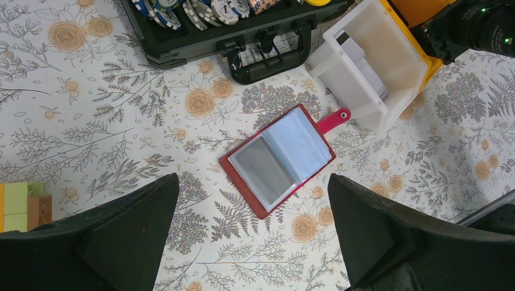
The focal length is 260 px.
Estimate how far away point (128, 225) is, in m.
0.09
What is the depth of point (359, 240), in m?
0.11
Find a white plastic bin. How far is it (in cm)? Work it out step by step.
Position in the image: (399, 66)
Opposite edges: (337, 98), (404, 35)
Span in pixels = sqrt((404 - 337)^2 + (98 - 35)^2) = 92 px
Real span ≈ 13.5 cm
Depth = focal length * real span / span in pixels = 260 * 13.5 / 92 = 38.2 cm
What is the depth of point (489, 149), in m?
0.53
